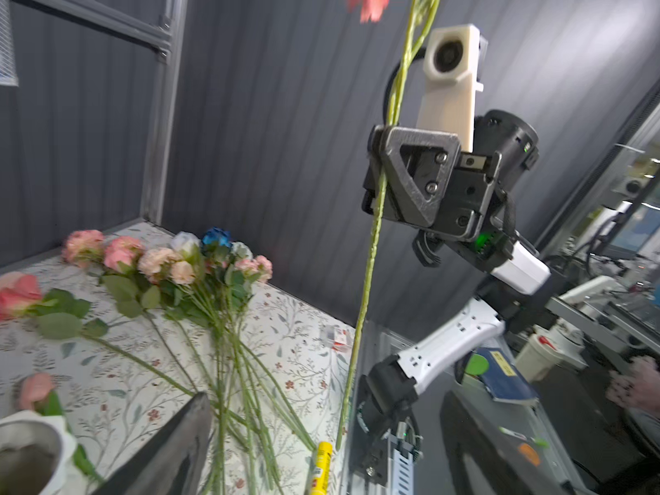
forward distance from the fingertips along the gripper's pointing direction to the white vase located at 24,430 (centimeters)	5.8
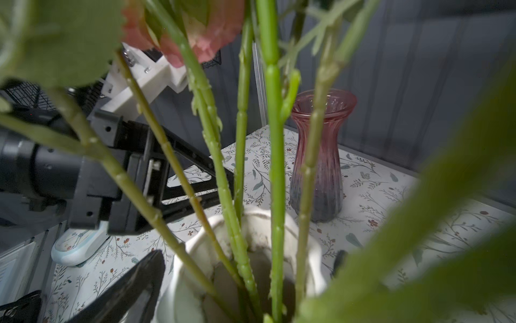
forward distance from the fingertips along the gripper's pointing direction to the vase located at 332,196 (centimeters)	19.2
